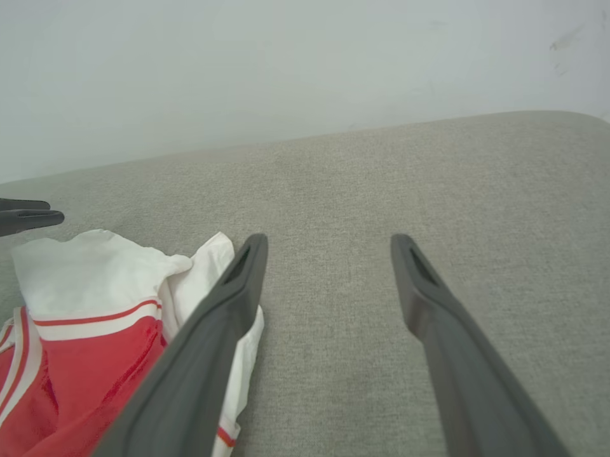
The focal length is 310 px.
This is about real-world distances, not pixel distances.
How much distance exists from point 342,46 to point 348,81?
57mm

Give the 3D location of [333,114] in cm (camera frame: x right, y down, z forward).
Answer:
(5.4, -21.5, 57.7)

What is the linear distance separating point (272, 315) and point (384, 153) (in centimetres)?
22.1

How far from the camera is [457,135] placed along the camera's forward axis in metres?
0.348

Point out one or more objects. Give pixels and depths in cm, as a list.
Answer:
- garment (78, 304): 22.8 cm
- white wall (300, 63): 52.0 cm

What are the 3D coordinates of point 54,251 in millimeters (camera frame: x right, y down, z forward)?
(-209, 19, 265)

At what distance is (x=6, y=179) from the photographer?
0.774m

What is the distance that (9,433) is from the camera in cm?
16.8

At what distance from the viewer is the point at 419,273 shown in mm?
89

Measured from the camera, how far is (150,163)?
1.454 ft

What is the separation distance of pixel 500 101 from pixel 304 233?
49.3 centimetres

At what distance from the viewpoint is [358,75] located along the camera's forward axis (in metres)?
0.524

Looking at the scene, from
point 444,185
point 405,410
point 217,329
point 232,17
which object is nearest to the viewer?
point 217,329

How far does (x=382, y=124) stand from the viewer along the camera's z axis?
22.86 inches

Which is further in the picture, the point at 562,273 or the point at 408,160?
the point at 408,160

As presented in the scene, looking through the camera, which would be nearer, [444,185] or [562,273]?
[562,273]

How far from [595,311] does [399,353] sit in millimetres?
129

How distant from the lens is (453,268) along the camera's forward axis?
0.219 meters
